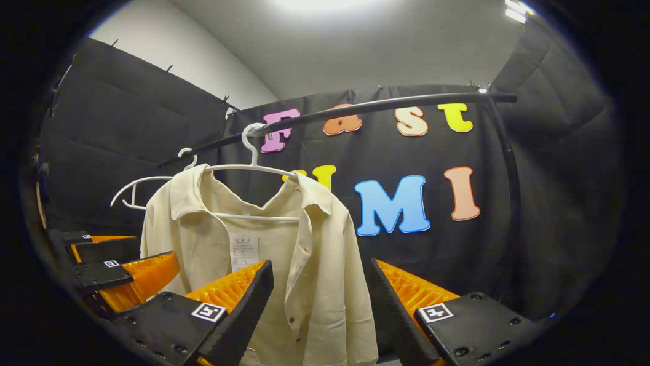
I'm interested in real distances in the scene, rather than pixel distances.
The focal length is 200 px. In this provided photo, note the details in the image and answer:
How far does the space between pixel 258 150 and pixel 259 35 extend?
73.65 inches

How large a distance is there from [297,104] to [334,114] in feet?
3.541

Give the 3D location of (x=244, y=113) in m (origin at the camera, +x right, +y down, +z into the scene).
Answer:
(-0.618, -0.602, 1.334)

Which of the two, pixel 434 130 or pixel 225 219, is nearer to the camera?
pixel 225 219

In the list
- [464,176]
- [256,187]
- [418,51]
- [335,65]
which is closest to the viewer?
[464,176]

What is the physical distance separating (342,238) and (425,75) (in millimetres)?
2914

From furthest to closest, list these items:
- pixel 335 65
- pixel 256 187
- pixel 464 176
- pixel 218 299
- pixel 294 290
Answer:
pixel 335 65
pixel 256 187
pixel 464 176
pixel 294 290
pixel 218 299

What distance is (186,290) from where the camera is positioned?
23.1cm

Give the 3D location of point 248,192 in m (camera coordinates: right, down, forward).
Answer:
(-0.438, 0.061, 1.062)

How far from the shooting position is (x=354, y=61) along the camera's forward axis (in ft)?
6.925

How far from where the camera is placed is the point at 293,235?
1.175ft

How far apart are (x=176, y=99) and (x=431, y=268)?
1819 millimetres

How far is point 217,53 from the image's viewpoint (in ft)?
5.675

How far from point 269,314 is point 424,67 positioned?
3049 mm

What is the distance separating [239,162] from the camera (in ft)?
3.708

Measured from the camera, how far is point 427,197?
842mm

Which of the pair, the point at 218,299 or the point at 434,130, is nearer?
the point at 218,299

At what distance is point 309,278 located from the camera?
336mm

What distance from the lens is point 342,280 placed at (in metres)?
0.348

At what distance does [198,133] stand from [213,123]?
17.9 cm

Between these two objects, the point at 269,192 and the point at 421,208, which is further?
the point at 269,192

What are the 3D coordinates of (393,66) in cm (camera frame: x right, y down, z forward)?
(93.7, -177.5, 211.1)

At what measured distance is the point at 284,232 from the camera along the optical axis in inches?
14.13
